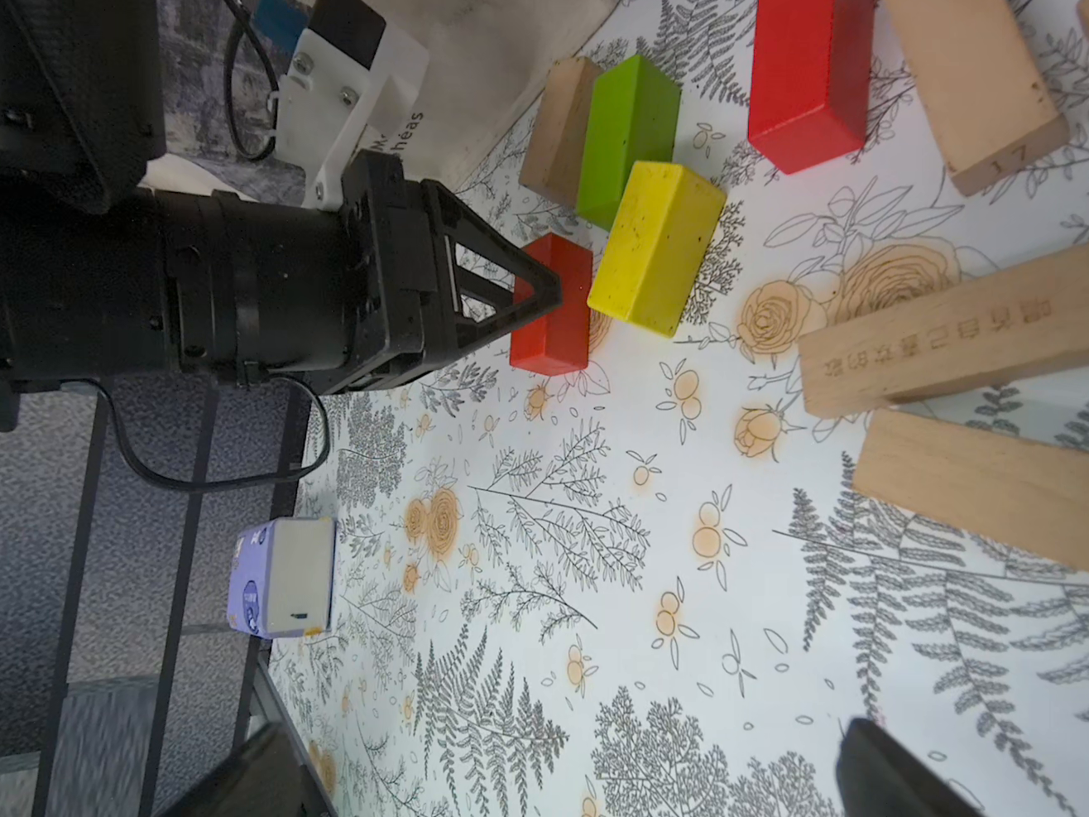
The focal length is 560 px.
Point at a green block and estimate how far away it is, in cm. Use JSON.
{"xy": [631, 127], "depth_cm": 23.9}
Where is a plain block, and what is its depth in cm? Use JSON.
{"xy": [995, 121], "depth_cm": 14.6}
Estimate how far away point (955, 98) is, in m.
0.154
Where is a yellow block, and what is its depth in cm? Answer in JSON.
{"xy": [670, 207], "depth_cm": 21.6}
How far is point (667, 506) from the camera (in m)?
0.233
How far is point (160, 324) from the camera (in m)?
0.176
